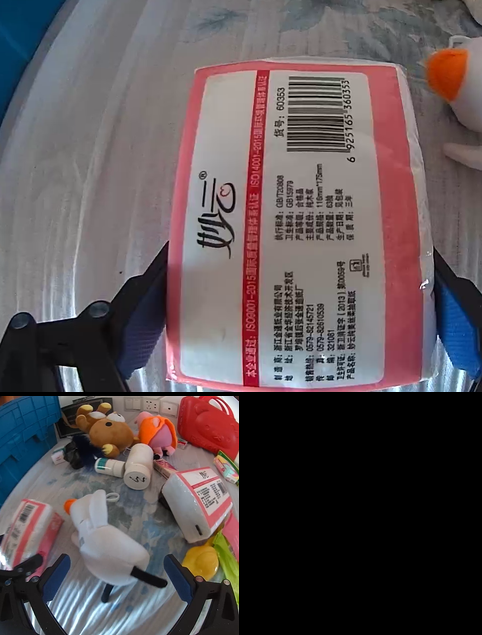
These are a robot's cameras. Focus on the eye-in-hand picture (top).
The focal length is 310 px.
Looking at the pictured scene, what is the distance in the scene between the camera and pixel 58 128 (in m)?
0.18

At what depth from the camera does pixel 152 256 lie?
0.456 feet

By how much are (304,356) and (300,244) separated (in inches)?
1.29

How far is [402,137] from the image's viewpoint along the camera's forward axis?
3.44 inches

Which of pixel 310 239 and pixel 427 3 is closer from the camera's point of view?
pixel 310 239

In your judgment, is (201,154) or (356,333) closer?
(356,333)

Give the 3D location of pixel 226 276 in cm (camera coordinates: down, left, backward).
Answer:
(2.3, 0.5, -8.6)

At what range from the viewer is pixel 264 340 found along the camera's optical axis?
7.9 cm

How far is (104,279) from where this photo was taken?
14.0 centimetres

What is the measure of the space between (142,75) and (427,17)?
194mm

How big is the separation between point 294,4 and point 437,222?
0.531ft

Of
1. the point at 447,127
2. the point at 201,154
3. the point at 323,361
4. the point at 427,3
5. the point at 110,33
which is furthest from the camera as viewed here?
the point at 110,33

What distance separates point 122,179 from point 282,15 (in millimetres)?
139

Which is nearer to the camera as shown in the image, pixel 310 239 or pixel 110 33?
pixel 310 239

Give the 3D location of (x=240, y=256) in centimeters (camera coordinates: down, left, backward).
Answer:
(1.7, 0.0, -8.7)

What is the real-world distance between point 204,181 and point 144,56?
0.433ft

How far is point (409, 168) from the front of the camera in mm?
84

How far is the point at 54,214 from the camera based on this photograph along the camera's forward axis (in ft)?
0.52

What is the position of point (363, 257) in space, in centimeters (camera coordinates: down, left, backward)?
(1.8, -3.3, -8.0)

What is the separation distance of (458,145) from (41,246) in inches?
9.26

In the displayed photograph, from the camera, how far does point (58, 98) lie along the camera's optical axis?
187 mm

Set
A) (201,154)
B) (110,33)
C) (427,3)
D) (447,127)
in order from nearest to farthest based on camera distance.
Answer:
1. (201,154)
2. (447,127)
3. (427,3)
4. (110,33)

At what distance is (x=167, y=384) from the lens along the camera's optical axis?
12.0 centimetres
